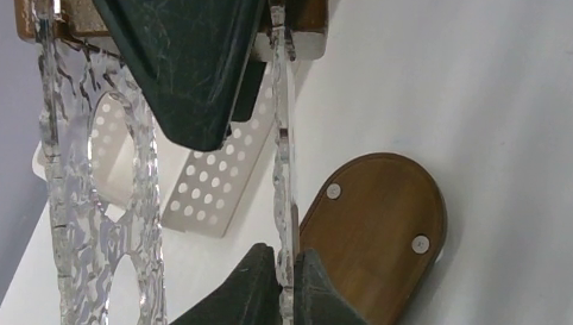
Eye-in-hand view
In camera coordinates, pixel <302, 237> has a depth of 0.37 meters.
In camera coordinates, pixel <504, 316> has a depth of 0.31 meters.
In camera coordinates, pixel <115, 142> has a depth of 0.56 meters.
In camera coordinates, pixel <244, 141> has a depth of 0.44 meters.
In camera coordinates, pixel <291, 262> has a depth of 0.12 meters.
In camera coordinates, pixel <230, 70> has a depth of 0.11 meters.
